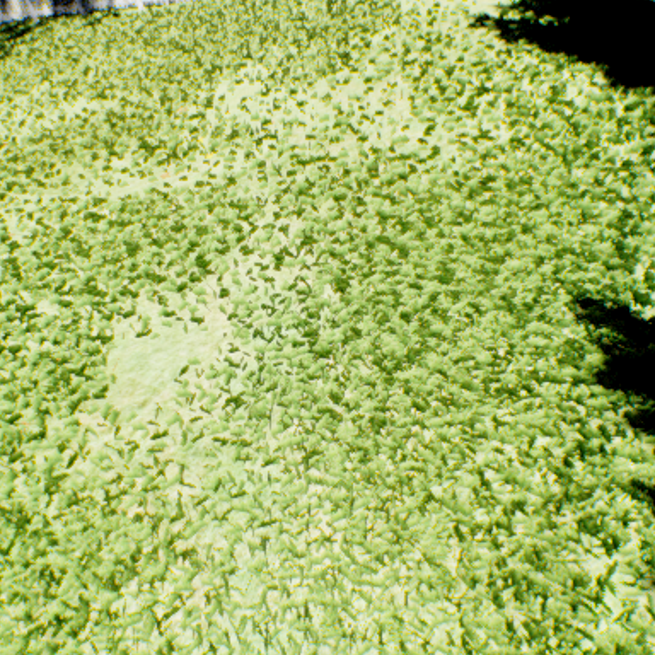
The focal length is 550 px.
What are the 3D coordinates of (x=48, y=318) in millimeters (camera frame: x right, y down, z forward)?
(-2425, -80, 4482)

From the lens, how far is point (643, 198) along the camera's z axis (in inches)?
203

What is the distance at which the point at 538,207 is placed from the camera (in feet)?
16.6

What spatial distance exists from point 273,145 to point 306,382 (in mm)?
3631

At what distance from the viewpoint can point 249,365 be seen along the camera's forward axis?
4.00m

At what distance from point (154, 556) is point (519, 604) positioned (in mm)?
1910

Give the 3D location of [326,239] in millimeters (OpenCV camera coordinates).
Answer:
(-31, -789, 4932)

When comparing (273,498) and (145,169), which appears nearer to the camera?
(273,498)

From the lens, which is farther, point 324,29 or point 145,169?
point 324,29

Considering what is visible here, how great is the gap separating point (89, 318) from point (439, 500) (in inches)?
122

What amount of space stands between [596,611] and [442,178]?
155 inches

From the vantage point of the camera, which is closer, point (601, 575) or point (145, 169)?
point (601, 575)

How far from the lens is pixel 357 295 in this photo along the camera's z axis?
14.4 feet

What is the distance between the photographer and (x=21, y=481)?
11.2 feet

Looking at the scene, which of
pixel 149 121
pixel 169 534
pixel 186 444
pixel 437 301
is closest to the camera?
pixel 169 534

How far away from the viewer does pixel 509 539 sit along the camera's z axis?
9.91ft

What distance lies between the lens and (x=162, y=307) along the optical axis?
445 cm

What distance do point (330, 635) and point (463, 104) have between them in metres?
5.84

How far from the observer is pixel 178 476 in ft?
10.9

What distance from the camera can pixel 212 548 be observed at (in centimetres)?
304

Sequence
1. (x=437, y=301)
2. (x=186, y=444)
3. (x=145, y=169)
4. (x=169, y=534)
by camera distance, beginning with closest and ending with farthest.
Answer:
1. (x=169, y=534)
2. (x=186, y=444)
3. (x=437, y=301)
4. (x=145, y=169)

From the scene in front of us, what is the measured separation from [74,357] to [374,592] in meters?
2.81

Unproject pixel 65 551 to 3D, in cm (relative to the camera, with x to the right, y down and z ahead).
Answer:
(-154, 131, 305)
